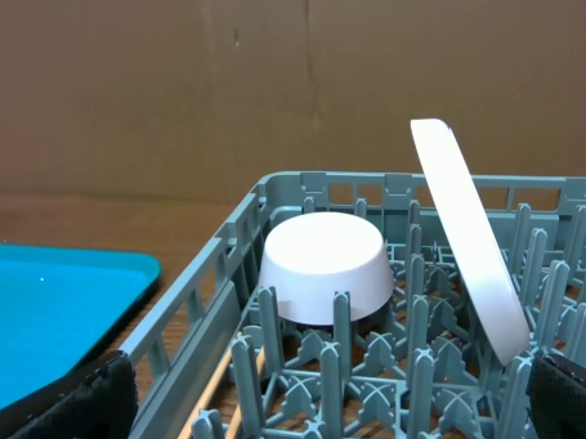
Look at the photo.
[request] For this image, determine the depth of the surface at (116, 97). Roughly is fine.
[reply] 66 cm
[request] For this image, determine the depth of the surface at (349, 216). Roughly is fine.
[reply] 38 cm
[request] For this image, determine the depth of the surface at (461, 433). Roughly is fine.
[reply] 27 cm
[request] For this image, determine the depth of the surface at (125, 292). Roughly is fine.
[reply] 46 cm
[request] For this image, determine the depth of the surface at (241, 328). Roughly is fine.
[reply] 37 cm
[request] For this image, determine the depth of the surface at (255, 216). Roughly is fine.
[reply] 43 cm
